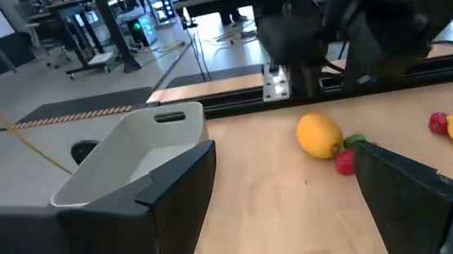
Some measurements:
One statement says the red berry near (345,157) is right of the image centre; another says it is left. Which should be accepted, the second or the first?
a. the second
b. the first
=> b
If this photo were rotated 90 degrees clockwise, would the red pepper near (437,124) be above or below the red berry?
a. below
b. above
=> a
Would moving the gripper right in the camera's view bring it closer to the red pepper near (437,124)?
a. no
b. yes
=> b
